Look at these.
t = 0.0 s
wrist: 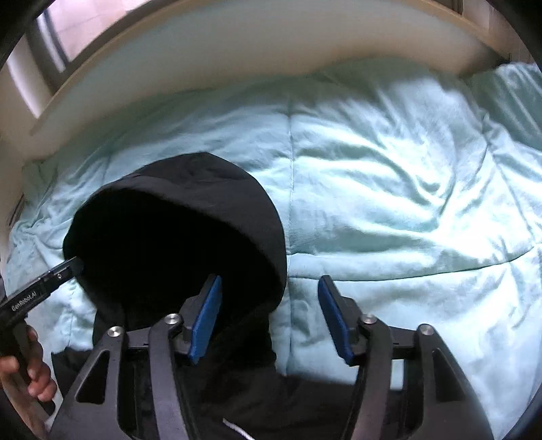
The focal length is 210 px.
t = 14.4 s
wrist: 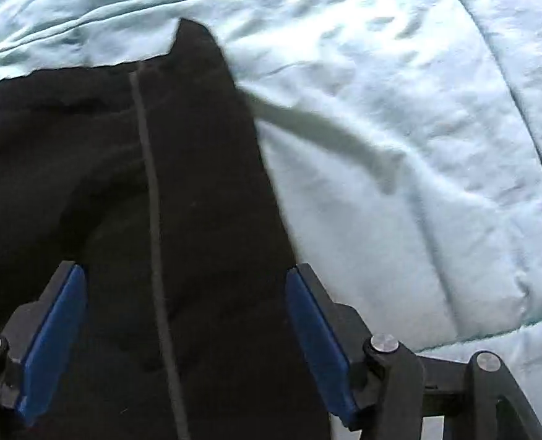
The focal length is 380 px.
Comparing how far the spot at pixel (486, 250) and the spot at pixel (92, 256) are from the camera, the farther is the spot at pixel (486, 250).
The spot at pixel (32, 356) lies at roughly 6.7 centimeters from the camera.
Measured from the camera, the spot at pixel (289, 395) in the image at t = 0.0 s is 13.8 centimeters away.
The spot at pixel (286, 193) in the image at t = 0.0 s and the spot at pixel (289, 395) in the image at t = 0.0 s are 20.6 centimeters apart.
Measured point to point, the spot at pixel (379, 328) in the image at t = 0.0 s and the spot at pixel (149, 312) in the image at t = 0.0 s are 20.1 centimeters apart.
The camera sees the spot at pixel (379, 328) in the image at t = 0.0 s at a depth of 6.7 centimeters.
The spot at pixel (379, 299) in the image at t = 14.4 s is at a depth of 24.0 centimeters.
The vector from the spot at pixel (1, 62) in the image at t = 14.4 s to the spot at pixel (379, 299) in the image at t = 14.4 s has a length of 42.2 centimeters.
